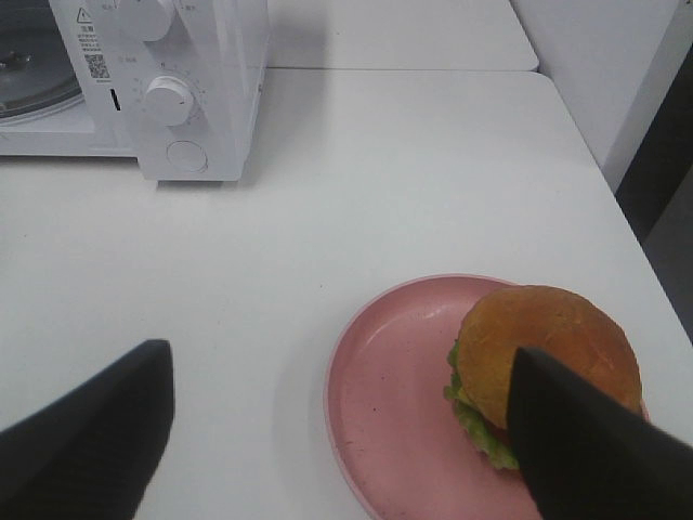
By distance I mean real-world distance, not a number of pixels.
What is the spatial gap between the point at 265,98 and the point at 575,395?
1.973ft

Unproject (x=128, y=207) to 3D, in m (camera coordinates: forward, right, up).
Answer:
(0.511, -0.205, 0.031)

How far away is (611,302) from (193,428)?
1.095 feet

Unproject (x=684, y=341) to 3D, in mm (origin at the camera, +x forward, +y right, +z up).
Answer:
(417, 257, -77)

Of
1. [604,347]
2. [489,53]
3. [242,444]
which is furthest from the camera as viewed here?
[489,53]

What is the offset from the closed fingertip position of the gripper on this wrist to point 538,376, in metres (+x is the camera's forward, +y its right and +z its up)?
(-0.013, 0.037, 0.005)

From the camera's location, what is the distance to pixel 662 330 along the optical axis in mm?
423

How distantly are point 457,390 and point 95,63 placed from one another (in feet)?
1.201

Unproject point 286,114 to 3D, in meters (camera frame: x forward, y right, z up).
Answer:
(0.625, -0.070, 0.145)

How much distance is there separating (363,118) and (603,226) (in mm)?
278

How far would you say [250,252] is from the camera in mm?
473

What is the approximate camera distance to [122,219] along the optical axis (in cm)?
50.0

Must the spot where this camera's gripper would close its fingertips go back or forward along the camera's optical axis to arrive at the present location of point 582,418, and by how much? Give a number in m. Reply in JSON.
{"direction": "back", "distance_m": 0.028}

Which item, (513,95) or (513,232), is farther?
(513,95)

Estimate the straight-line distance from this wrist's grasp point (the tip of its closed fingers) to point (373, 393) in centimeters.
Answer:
26.2

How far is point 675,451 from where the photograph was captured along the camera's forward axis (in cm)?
8.0

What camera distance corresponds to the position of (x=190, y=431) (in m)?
0.360

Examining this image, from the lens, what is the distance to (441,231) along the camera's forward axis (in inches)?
19.49

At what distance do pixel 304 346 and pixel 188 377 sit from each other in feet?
0.280

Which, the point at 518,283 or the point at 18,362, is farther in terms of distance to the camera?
the point at 518,283

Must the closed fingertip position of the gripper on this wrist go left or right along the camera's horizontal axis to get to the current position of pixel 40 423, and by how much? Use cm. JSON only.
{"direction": "left", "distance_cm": 4.5}

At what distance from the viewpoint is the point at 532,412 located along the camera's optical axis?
4.31 inches

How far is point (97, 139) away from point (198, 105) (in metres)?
0.110

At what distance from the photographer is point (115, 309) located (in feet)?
1.410

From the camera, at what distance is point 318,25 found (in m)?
0.780

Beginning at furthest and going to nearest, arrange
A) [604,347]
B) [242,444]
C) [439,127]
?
[439,127] → [242,444] → [604,347]
